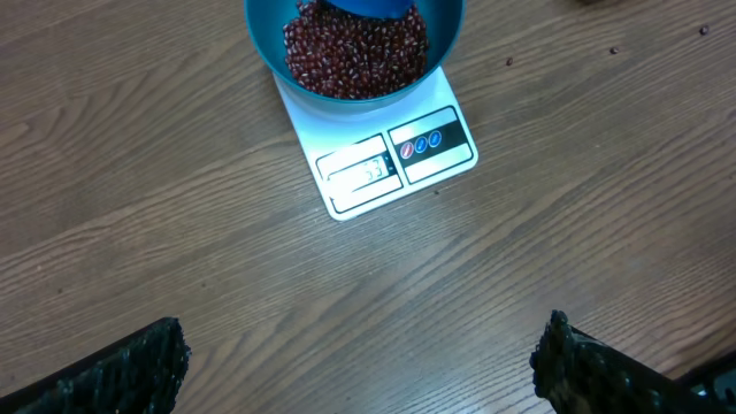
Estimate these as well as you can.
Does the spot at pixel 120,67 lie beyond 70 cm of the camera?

no

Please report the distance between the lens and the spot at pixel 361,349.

The spot at pixel 361,349 sits about 34.9 cm away.

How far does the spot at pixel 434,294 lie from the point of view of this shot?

About 35.5 cm.

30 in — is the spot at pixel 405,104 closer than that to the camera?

yes

